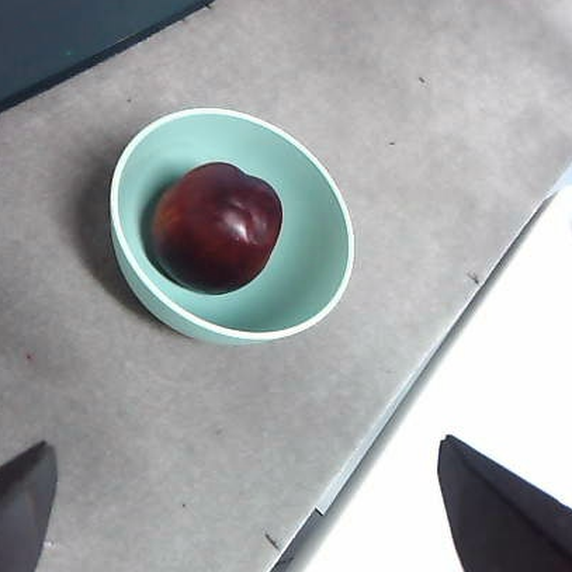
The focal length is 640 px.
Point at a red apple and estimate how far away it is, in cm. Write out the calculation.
Position in the image: (218, 217)
Endpoints: (187, 285), (241, 171)
Size in pixels = √((241 − 187)² + (285 − 171)²) = 126 px
Actual size ≈ 6.0 cm
Depth = focal length × actual size ÷ size in pixels = 640 × 6.0 ÷ 126 = 30.5 cm
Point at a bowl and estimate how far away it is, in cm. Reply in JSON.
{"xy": [300, 287], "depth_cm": 32.5}
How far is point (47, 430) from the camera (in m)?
0.282
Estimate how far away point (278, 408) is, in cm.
32.9
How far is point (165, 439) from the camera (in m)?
0.301
